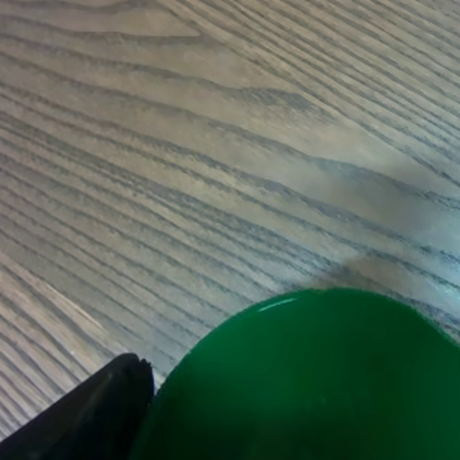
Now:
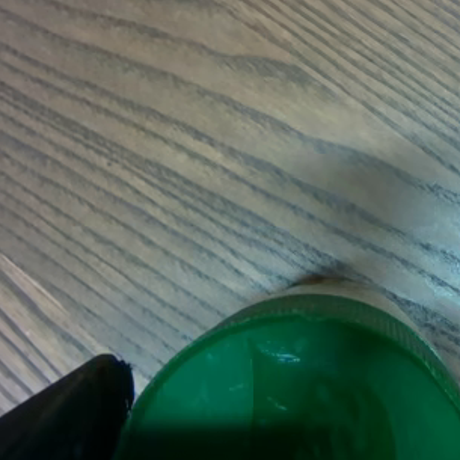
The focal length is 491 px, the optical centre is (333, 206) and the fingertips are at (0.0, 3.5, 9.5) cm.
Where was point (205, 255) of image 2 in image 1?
[226, 271]
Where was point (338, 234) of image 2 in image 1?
[345, 243]
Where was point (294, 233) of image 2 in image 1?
[305, 245]
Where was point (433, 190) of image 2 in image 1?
[429, 197]
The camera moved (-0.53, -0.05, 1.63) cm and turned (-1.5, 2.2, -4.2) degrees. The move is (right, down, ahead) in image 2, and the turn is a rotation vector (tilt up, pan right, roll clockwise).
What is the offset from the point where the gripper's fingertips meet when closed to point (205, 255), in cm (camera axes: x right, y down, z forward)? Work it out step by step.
Match in image 1: (226, 271)
Lens distortion: small
Corrected for the turn = (226, 271) rotated by (1.5, -2.2, 4.2) degrees = (202, 250)
Shift in y = 250 - 255 = -5 px, too small to triangulate
Depth ≈ 17.0 cm
Right of the camera = (x - centre x) · depth / focal length = (205 - 333) · 17.0 / 491 = -4.4 cm
Down from the camera = (y - centre y) · depth / focal length = (255 - 206) · 17.0 / 491 = 1.7 cm
Offset = (right, down, depth) - fingertips = (-4.4, 1.7, 17.0) - (0.0, 3.5, 9.5) = (-4.4, -1.8, 7.5) cm
Would the fingertips close on that exact spot? no
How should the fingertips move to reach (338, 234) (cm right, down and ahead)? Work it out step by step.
Match in image 1: (345, 243)
Lens distortion: small
Corrected for the turn = (345, 243) rotated by (1.5, -2.2, 4.2) degrees = (324, 230)
Shift in x = 324 - 338 = -14 px
Pixels from centre = 324 - 333 = -9 px
Depth = (focal length · move right - pixels from centre · move ahead) / shift = (491 · (-0.53) - (-9) · 1.63) / (-14) = (-260.23 - (-14.67)) / (-14) = -245.56 / (-14) = 17.5 cm
Right of the camera = (x - centre x) · depth / focal length = (338 - 333) · 17.5 / 491 = 0.2 cm
Down from the camera = (y - centre y) · depth / focal length = (234 - 206) · 17.5 / 491 = 1.0 cm
Offset = (right, down, depth) - fingertips = (0.2, 1.0, 17.5) - (0.0, 3.5, 9.5) = (0.2, -2.5, 8.0) cm
Would the fingertips close on that exact spot? no
